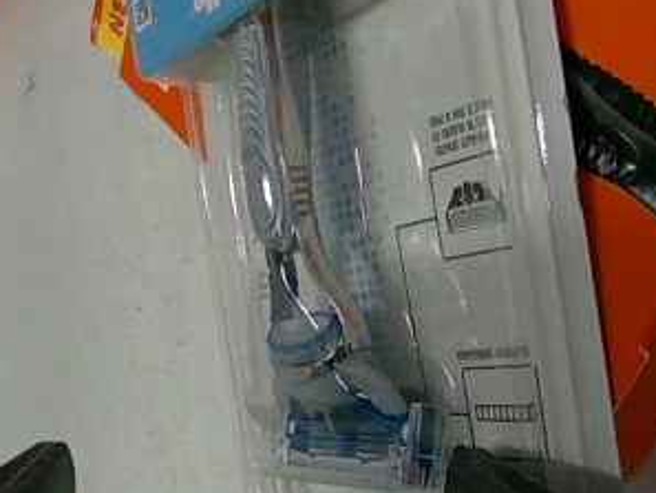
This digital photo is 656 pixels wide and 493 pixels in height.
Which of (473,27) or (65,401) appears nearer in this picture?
(473,27)

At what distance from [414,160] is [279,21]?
0.037 metres

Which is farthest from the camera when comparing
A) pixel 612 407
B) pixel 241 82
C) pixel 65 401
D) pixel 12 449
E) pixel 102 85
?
pixel 12 449

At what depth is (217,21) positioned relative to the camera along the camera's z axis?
0.164 meters

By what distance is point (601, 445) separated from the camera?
5.16 inches

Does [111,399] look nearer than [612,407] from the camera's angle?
No

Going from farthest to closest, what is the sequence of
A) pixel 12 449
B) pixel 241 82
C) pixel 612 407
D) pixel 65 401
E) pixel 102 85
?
pixel 12 449, pixel 65 401, pixel 102 85, pixel 241 82, pixel 612 407

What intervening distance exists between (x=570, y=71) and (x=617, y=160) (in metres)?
0.015

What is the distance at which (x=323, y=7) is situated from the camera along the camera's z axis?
16.4 centimetres

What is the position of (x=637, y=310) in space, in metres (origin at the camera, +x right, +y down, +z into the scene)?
(0.044, 0.009, 0.128)

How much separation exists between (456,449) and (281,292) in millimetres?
46

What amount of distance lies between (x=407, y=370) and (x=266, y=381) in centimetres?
4.5

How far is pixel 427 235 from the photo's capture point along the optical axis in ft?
0.511

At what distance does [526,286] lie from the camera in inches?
5.51

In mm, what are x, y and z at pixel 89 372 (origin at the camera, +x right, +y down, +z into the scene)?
(-99, 52, 353)

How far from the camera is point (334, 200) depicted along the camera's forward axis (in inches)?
6.77

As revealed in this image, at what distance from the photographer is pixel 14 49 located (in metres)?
0.394

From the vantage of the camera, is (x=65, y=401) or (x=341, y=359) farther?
(x=65, y=401)

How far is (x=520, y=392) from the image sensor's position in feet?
0.465

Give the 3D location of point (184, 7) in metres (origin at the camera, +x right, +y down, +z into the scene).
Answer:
(-0.028, -0.046, 0.173)

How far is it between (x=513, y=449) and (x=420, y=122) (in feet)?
0.188

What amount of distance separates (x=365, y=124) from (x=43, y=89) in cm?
24.6

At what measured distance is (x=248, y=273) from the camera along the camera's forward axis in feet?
0.661
